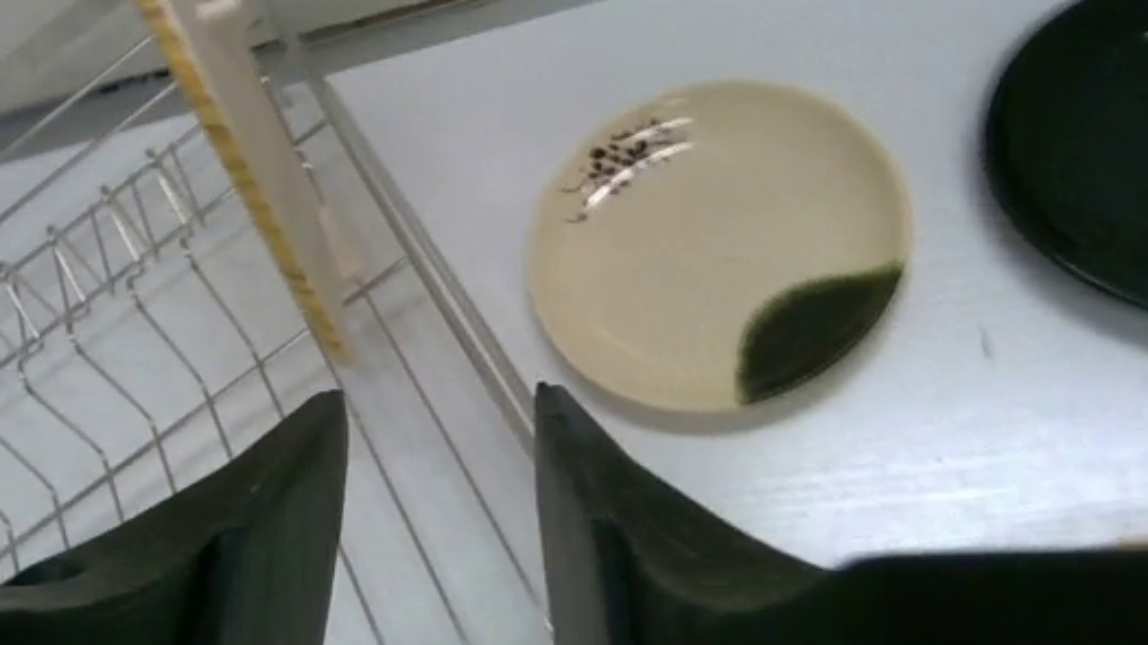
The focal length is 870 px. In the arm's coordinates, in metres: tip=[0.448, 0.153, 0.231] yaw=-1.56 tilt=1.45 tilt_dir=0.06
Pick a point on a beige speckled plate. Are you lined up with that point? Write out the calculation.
Beige speckled plate: pixel (724, 235)
Where the gripper would land if lowered straight down: (679, 623)
Offset right in the image ~ 0.043 m
Offset up in the image ~ 0.147 m
Image right, in the arm's axes = (cos(yaw), sin(yaw)) = (cos(-1.56), sin(-1.56)) = (0.011, -1.000)
Image up, in the arm's axes = (-sin(yaw), cos(yaw)) = (1.000, 0.011)
Move = offset right * image right + offset up * image up = 0.043 * (0.011, -1.000) + 0.147 * (1.000, 0.011) = (0.147, -0.041) m
Target = tip + move = (0.448, 0.153) + (0.147, -0.041) = (0.595, 0.112) m
Length of the move = sqrt(0.147**2 + (-0.041)**2) = 0.153 m
Lined up (within 0.02 m)? 0.153 >= 0.02, so no
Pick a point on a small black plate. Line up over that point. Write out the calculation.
Small black plate: pixel (1074, 121)
Where the gripper would land if lowered straight down: (679, 623)
Offset right in the image ~ 0.172 m
Offset up in the image ~ 0.155 m
Image right, in the arm's axes = (cos(yaw), sin(yaw)) = (cos(-1.56), sin(-1.56)) = (0.011, -1.000)
Image up, in the arm's axes = (-sin(yaw), cos(yaw)) = (1.000, 0.011)
Move = offset right * image right + offset up * image up = 0.172 * (0.011, -1.000) + 0.155 * (1.000, 0.011) = (0.157, -0.170) m
Target = tip + move = (0.448, 0.153) + (0.157, -0.170) = (0.605, -0.017) m
Length of the move = sqrt(0.157**2 + (-0.170)**2) = 0.231 m
Lined up before the move (within 0.02 m)? 0.231 >= 0.02, so no
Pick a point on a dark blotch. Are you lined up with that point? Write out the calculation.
Dark blotch: pixel (807, 324)
Where the gripper would land if lowered straight down: (679, 623)
Offset right in the image ~ 0.065 m
Offset up in the image ~ 0.099 m
Image right, in the arm's axes = (cos(yaw), sin(yaw)) = (cos(-1.56), sin(-1.56)) = (0.011, -1.000)
Image up, in the arm's axes = (-sin(yaw), cos(yaw)) = (1.000, 0.011)
Move = offset right * image right + offset up * image up = 0.065 * (0.011, -1.000) + 0.099 * (1.000, 0.011) = (0.100, -0.064) m
Target = tip + move = (0.448, 0.153) + (0.100, -0.064) = (0.548, 0.089) m
Length of the move = sqrt(0.100**2 + (-0.064)**2) = 0.119 m
Lined up (within 0.02 m)? 0.119 >= 0.02, so no
